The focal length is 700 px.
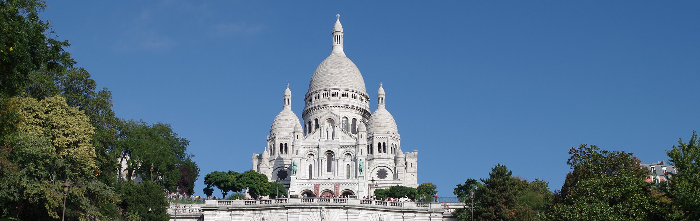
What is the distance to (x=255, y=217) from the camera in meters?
44.8

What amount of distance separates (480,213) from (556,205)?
8.70m

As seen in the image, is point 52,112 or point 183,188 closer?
point 52,112

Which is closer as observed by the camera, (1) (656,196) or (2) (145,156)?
(1) (656,196)

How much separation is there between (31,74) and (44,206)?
920 cm

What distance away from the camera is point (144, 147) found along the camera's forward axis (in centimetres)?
5716

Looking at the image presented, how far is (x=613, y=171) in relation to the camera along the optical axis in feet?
126

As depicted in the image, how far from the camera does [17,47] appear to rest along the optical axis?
2842 cm

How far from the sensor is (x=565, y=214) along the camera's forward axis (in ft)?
118

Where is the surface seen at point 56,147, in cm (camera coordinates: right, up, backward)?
(-1727, -218, -4125)

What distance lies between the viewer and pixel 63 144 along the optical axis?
4050 cm

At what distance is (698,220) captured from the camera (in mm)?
34469

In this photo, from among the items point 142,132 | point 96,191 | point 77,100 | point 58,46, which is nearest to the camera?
point 58,46

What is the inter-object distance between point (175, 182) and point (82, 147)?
21.4 m

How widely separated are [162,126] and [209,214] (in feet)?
95.5

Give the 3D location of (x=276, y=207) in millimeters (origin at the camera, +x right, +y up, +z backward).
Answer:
(-4697, -6173, -44562)

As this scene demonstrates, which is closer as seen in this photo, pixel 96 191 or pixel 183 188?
pixel 96 191

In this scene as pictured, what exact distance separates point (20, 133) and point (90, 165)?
4861 millimetres

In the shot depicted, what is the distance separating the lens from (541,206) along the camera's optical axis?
4819cm

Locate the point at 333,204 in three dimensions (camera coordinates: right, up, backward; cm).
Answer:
(-101, -591, -4397)

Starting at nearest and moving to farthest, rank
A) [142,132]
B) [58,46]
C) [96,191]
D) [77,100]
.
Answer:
[58,46] → [96,191] → [77,100] → [142,132]

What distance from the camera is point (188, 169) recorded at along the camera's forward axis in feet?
240

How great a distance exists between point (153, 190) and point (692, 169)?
31.3 metres
